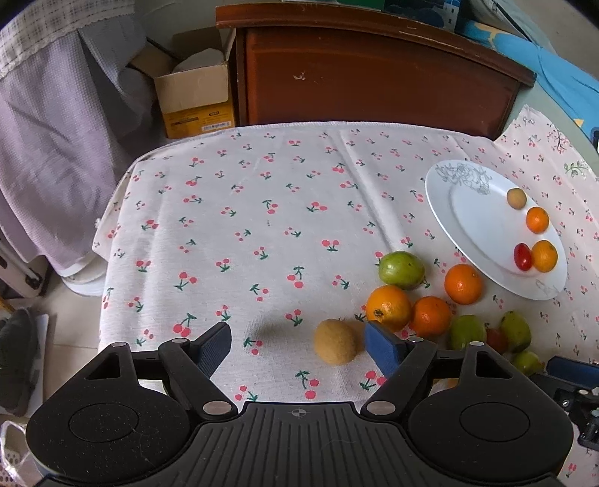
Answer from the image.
Which is the more distant of the plate at 472,225 and the spot at 446,88? Answer in JSON. -> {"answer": "spot at 446,88"}
Which is the more distant of the spot at 515,320 and the spot at 100,127? Answer in JSON. -> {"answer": "spot at 100,127"}
Which is the more distant of the spot at 465,67 and the tabletop at 262,225? Answer in JSON. -> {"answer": "spot at 465,67"}
Which is the more distant of the spot at 272,428 and the spot at 535,191? Answer in JSON. -> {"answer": "spot at 535,191"}
